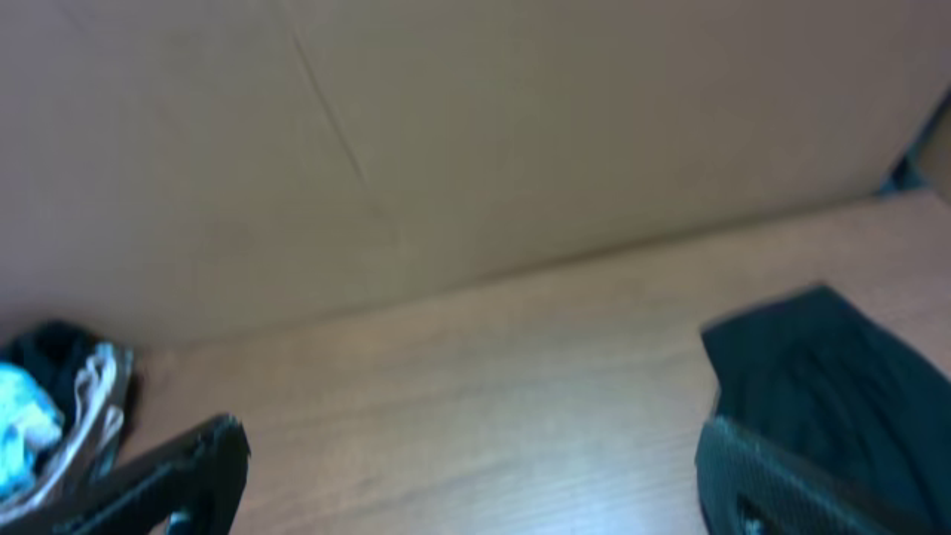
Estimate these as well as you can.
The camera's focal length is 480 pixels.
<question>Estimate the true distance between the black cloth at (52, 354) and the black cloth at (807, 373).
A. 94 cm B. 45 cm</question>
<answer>A. 94 cm</answer>
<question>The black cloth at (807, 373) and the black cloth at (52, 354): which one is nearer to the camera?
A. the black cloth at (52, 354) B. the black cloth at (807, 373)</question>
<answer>B. the black cloth at (807, 373)</answer>
